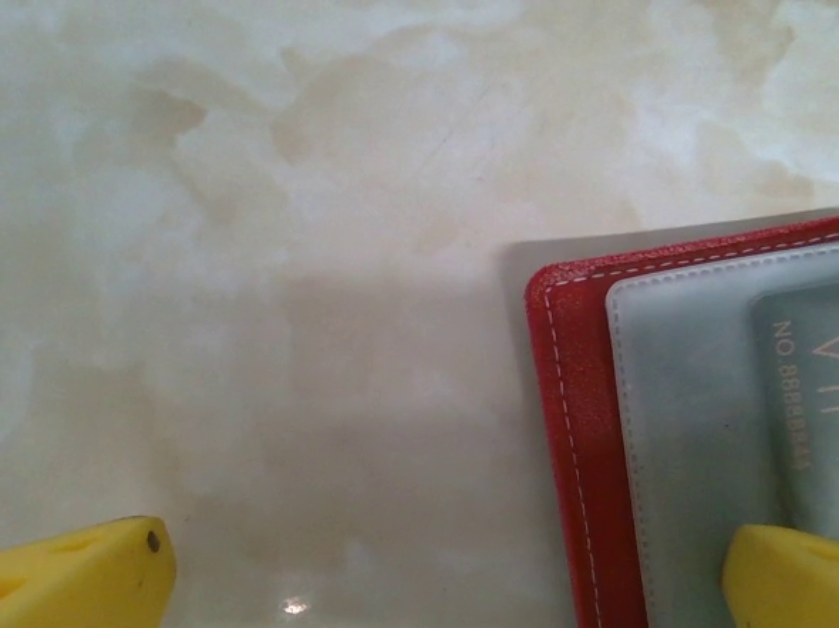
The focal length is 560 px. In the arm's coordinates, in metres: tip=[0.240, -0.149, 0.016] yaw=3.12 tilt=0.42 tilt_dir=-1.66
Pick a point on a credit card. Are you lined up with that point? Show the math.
Credit card: at (832, 340)
Where the gripper would land: (449, 533)
Error right in the image ≈ 0.062 m
Error up in the image ≈ 0.035 m
Image right, in the arm's axes = (cos(yaw), sin(yaw)) = (cos(3.12), sin(3.12)) = (-1.000, 0.022)
Image up, in the arm's axes = (-sin(yaw), cos(yaw)) = (-0.022, -1.000)
Move = error right · image right + error up · image up = 0.062 · (-1.000, 0.022) + 0.035 · (-0.022, -1.000) = (-0.063, -0.034) m
Goal = tip + move = (0.240, -0.149) + (-0.063, -0.034) = (0.177, -0.183) m
Distance to move = √((-0.063)² + (-0.034)²) = 0.072 m
Lined up (within 0.02 m)? 0.072 ≥ 0.02, so no
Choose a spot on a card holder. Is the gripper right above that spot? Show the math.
Card holder: at (566, 294)
Where the gripper would land: (449, 533)
Error right in the image ≈ 0.019 m
Error up in the image ≈ 0.043 m
Image right, in the arm's axes = (cos(yaw), sin(yaw)) = (cos(3.12), sin(3.12)) = (-1.000, 0.022)
Image up, in the arm's axes = (-sin(yaw), cos(yaw)) = (-0.022, -1.000)
Move = error right · image right + error up · image up = 0.019 · (-1.000, 0.022) + 0.043 · (-0.022, -1.000) = (-0.020, -0.043) m
Goal = tip + move = (0.240, -0.149) + (-0.020, -0.043) = (0.220, -0.192) m
Distance to move = √((-0.020)² + (-0.043)²) = 0.047 m
Lined up (within 0.02 m)? 0.047 ≥ 0.02, so no
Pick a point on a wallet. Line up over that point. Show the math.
Wallet: at (725, 375)
Where the gripper would land: (449, 533)
Error right in the image ≈ 0.045 m
Error up in the image ≈ 0.030 m
Image right, in the arm's axes = (cos(yaw), sin(yaw)) = (cos(3.12), sin(3.12)) = (-1.000, 0.022)
Image up, in the arm's axes = (-sin(yaw), cos(yaw)) = (-0.022, -1.000)
Move = error right · image right + error up · image up = 0.045 · (-1.000, 0.022) + 0.030 · (-0.022, -1.000) = (-0.046, -0.029) m
Goal = tip + move = (0.240, -0.149) + (-0.046, -0.029) = (0.194, -0.178) m
Distance to move = √((-0.046)² + (-0.029)²) = 0.054 m
Lined up before the move (within 0.02 m)? 0.054 ≥ 0.02, so no
